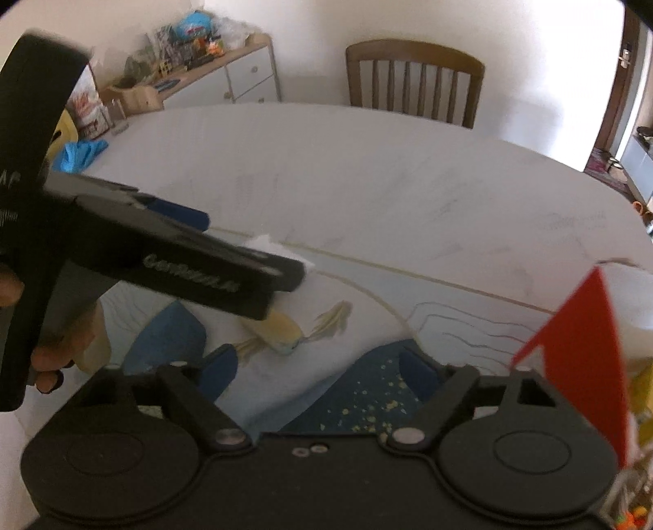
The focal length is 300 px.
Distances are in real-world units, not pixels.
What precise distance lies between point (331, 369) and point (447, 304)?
9.5 centimetres

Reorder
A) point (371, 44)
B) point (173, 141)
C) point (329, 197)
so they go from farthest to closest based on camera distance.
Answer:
point (371, 44) > point (173, 141) > point (329, 197)

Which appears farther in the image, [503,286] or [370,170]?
[370,170]

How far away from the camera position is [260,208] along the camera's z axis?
11.17 inches

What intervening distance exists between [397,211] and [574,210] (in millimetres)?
223

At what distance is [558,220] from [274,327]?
0.30m

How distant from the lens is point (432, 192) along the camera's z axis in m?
0.28

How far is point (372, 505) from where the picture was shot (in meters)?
0.04

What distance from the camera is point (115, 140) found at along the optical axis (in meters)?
0.48

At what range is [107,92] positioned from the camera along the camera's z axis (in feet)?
1.68

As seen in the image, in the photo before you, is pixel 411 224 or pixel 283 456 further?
pixel 411 224

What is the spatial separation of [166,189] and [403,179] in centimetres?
27.7

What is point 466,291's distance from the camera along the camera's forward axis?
0.688ft

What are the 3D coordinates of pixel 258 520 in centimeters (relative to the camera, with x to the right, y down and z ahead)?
(-1.0, 3.7, 3.5)

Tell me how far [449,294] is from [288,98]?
1.10 metres

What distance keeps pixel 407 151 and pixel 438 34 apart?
0.73 meters

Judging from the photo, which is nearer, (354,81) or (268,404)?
(268,404)

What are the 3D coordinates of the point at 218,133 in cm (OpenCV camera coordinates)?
(-15.6, -21.8, 39.9)

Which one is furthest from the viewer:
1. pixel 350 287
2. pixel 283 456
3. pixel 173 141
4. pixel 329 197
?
pixel 173 141

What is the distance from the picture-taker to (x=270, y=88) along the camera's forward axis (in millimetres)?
946

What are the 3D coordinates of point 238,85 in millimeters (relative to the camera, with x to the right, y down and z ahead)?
(-261, -607, 787)

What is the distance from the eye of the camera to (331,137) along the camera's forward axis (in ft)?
1.16

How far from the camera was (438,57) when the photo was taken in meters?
0.67
